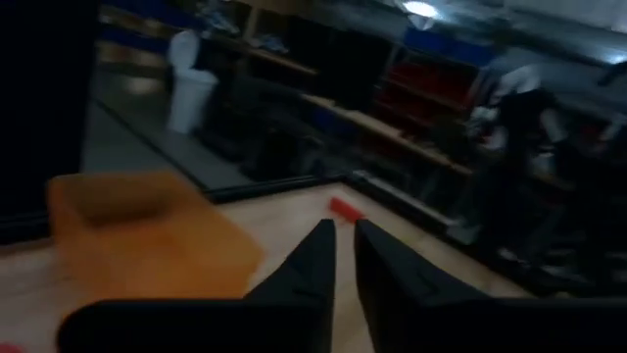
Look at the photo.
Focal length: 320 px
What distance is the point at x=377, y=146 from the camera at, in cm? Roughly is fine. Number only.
347
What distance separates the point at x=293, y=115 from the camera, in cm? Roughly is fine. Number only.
364
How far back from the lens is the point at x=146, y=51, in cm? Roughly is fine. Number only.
375
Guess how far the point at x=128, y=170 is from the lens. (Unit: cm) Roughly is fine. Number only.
215
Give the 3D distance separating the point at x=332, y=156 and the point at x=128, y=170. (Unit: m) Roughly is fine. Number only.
2.15
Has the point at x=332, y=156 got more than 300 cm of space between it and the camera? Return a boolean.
True
